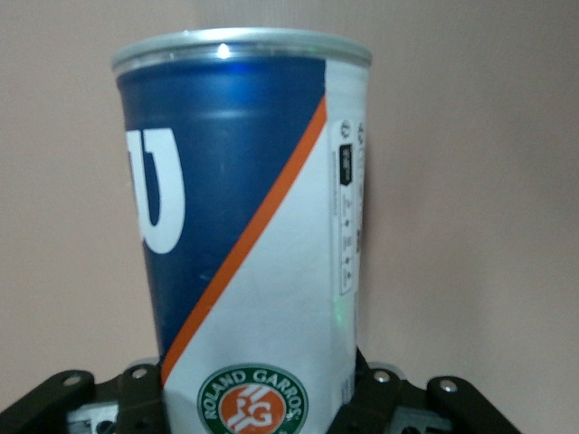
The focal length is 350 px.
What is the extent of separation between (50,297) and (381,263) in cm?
19.0

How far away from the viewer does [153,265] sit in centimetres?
9.3

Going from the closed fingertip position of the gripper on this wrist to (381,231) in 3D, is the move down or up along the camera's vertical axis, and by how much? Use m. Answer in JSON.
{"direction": "up", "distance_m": 0.057}

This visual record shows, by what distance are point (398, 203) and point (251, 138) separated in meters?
0.119

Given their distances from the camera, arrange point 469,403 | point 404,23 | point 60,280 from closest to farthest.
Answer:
point 469,403 < point 404,23 < point 60,280

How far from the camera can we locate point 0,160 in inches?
7.49

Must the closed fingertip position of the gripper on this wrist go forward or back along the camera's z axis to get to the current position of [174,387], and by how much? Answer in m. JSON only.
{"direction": "back", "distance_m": 0.067}

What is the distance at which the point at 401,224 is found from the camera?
0.590 feet

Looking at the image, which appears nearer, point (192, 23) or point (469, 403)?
point (469, 403)

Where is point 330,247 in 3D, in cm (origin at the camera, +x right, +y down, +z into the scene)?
(1.0, 0.7, 9.0)

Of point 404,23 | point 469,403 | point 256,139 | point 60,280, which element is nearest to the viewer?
point 256,139

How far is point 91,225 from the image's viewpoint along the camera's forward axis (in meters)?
0.193

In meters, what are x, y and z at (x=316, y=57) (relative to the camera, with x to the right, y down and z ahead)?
(0.005, -0.036, 0.076)

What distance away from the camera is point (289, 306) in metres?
0.089

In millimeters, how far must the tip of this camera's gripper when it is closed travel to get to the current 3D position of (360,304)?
56

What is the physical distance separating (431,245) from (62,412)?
164 mm

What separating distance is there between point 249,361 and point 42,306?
0.176 metres

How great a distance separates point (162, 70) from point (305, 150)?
0.035 m

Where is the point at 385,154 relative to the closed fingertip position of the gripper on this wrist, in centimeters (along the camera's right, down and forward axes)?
(5.7, -9.5, 1.0)

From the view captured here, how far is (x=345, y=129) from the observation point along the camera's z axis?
0.086m

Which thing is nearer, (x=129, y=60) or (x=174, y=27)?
(x=129, y=60)

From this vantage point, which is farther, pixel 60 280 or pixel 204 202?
pixel 60 280

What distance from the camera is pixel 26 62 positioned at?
180 millimetres

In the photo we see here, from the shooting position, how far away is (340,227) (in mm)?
91

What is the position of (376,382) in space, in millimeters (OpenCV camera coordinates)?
(27, 51, 110)

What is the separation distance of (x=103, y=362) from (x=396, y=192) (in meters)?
0.194

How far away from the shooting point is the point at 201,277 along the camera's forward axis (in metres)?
0.086
